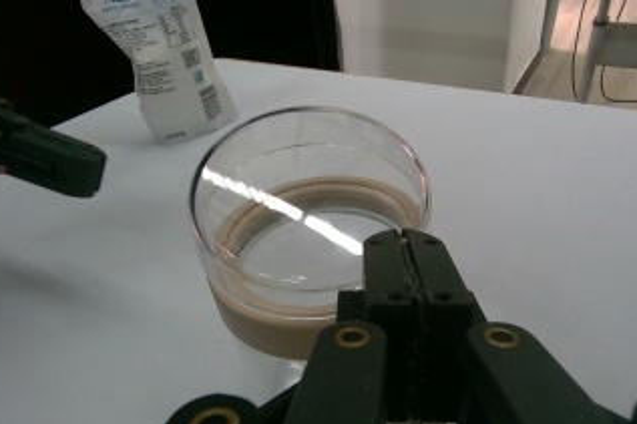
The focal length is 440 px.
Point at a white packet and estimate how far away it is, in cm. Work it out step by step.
Pixel: (155, 27)
Endpoints: (135, 72), (204, 35)
Size in the image = sqrt((204 - 135)**2 + (72 - 35)**2) = 78 px
Physical size ~ 7.1 cm
Depth = focal length * physical size / size in the image = 440 * 7.1 / 78 = 40.1 cm
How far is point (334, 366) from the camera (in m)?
0.064
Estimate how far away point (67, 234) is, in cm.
33.0
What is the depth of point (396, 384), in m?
0.082
